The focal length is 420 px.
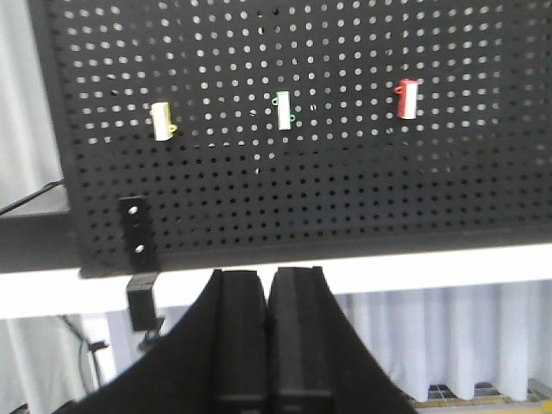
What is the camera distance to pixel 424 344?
1333 mm

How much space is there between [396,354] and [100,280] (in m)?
1.145

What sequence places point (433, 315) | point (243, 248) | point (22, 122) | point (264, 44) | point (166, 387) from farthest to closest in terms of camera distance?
point (433, 315), point (22, 122), point (243, 248), point (264, 44), point (166, 387)

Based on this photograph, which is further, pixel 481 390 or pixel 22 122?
pixel 481 390

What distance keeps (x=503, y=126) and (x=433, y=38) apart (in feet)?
0.396

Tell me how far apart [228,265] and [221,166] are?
0.117m

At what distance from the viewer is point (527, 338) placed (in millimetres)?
1329

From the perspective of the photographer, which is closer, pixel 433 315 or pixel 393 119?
pixel 393 119

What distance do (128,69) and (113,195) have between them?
0.139 m

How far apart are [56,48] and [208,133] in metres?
0.176

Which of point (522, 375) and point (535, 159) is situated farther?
point (522, 375)

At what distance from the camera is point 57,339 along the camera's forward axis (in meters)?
1.406

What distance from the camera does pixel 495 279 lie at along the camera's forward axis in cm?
46.0

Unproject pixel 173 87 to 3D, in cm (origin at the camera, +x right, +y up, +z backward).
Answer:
(-9.7, 10.6, -44.7)

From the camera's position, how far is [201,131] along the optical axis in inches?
17.98

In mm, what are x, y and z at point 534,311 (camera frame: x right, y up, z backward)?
(844, -388, -1347)

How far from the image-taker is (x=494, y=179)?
0.470m

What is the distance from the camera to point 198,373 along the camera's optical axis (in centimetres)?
7.2

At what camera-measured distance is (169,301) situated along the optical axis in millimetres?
475

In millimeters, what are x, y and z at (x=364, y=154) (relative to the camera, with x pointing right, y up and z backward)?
(106, 37, -461)

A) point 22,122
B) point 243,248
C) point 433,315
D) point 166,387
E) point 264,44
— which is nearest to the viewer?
point 166,387

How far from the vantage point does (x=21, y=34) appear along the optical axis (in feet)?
3.873

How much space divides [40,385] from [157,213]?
1.277 meters
